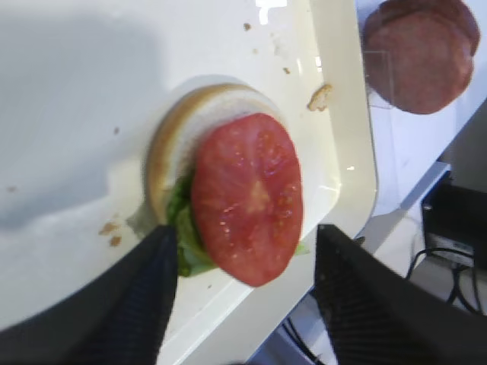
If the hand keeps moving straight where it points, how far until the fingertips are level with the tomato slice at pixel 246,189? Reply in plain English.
Measured along the approach axis, the fingertips are short of the tomato slice at pixel 246,189 by 0.040 metres.

